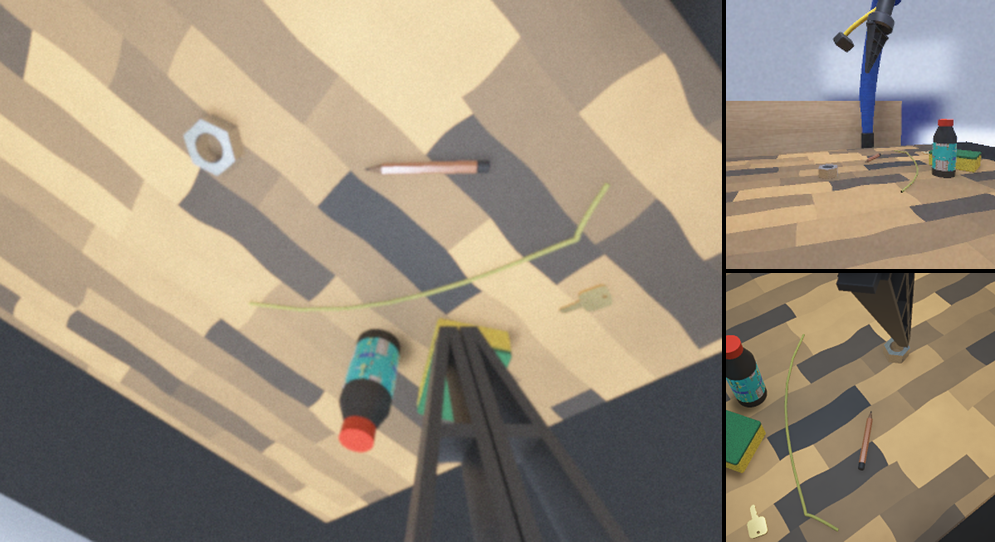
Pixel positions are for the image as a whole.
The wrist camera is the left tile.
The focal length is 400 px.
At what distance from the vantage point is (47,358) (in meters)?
2.105

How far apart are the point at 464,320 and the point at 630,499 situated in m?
2.038

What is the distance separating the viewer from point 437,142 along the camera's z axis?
31.1 centimetres

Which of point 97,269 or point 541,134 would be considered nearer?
point 541,134

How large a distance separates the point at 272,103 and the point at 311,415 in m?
0.371

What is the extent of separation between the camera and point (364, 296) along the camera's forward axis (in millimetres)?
398

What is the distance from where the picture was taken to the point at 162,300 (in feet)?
1.496

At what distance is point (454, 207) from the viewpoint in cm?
33.4

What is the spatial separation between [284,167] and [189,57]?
0.343 feet

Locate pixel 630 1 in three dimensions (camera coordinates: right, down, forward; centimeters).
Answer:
(16.0, -16.0, 24.9)

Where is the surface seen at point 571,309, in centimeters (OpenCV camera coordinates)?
(18.7, 3.4, 35.8)

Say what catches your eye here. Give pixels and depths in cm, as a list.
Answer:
- pencil (432,167): 31.2 cm
- key (591,300): 34.9 cm
- nut (205,152): 34.1 cm
- bottle (368,388): 34.6 cm

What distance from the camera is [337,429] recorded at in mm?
517

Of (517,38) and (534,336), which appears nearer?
(517,38)

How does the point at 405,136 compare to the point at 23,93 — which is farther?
the point at 23,93

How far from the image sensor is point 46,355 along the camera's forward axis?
6.871 feet

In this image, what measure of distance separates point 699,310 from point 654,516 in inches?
83.52

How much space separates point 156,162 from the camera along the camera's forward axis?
36.6 cm
